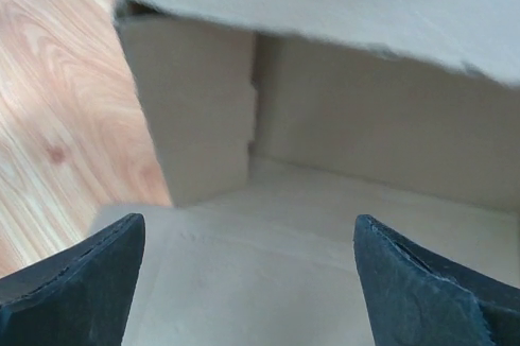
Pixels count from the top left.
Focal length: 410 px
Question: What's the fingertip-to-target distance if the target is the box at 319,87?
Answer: 118 millimetres

